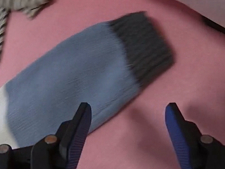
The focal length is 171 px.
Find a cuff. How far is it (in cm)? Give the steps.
Pixel: (141, 43)
Endpoints: (125, 55), (163, 36)
Size in pixels = √((163 − 125)² + (55 − 36)²) = 42 px
Real size ≈ 4.3 cm
Depth = focal length × real size ÷ size in pixels = 171 × 4.3 ÷ 42 = 17.5 cm
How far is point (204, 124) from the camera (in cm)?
14.4
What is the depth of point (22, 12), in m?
0.273
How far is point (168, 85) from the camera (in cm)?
16.7
